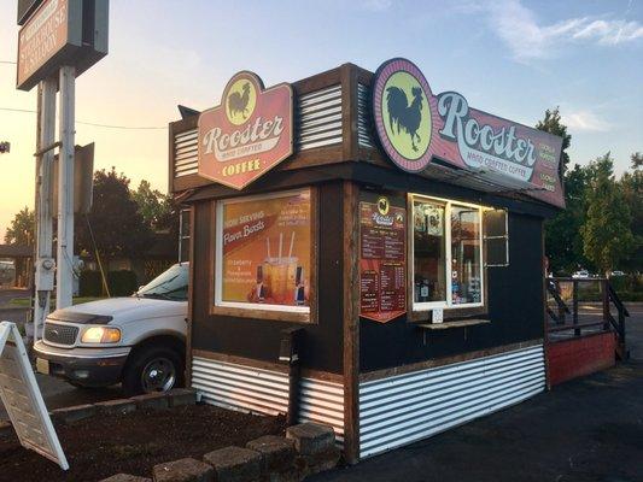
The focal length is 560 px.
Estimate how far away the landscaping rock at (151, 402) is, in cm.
614.5
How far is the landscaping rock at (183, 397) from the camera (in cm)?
644.5
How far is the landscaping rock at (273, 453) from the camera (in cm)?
435.9
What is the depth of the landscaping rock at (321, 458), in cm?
466.8
